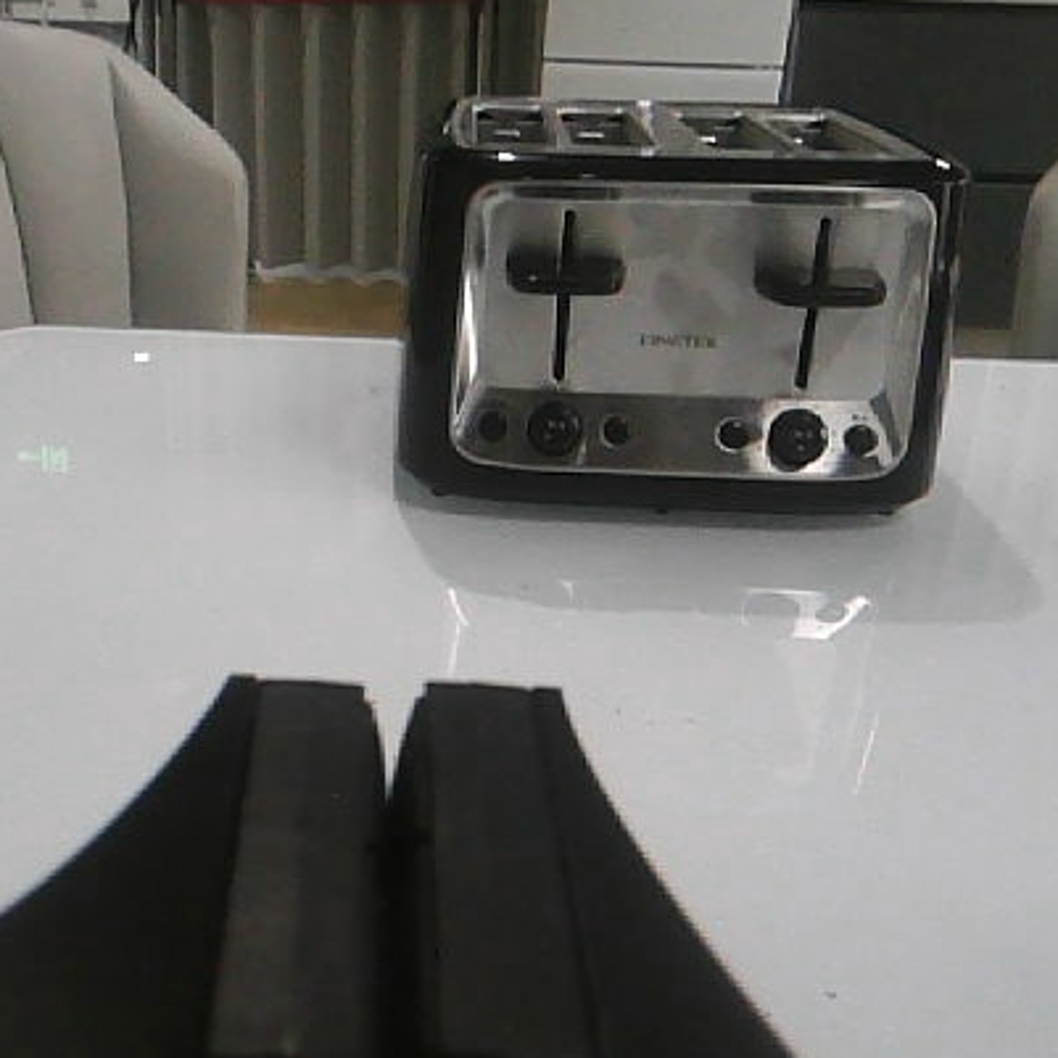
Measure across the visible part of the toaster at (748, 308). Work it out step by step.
Actual size ≈ 25.2 cm
Endpoints: (410, 294), (950, 317)
Size in the image = √((950 − 410)² + (317 − 294)²) = 540 px
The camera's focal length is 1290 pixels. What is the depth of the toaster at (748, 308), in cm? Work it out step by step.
Distance from the camera = focal length × actual size / size in the image = 1290 × 25.2 / 540 = 60.2 cm
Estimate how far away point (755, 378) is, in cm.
61.5
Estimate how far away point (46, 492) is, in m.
0.660
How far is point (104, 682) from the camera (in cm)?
49.3
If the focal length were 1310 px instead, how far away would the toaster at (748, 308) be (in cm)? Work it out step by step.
Distance from the camera = focal length × actual size / size in the image = 1310 × 25.2 / 540 = 61.1 cm
